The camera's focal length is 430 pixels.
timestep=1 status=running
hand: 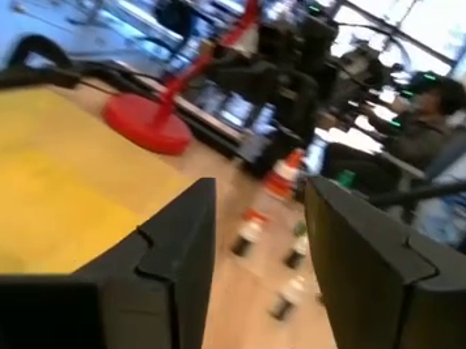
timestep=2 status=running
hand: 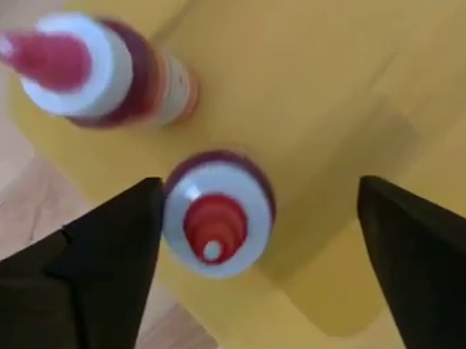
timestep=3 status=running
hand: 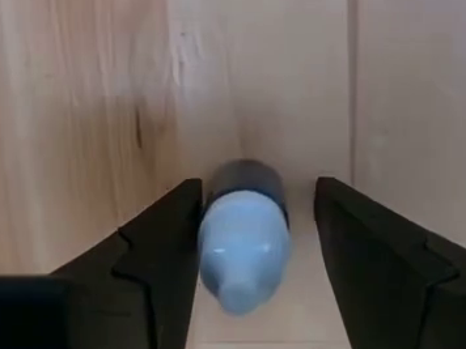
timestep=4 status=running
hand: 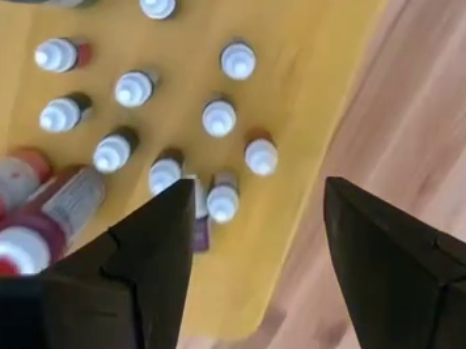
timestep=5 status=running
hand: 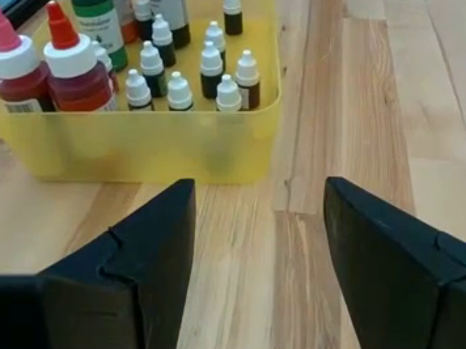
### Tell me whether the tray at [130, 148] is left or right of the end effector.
left

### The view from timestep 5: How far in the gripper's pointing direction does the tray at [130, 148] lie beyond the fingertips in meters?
0.140 meters

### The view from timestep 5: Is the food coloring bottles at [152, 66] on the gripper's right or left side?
left

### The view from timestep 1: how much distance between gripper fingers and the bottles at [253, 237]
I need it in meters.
0.397 meters

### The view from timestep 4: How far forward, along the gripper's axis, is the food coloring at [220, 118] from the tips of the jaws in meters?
0.110 meters

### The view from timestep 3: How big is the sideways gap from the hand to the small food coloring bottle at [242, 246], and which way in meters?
0.006 meters to the left

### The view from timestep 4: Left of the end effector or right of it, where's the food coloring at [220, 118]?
left

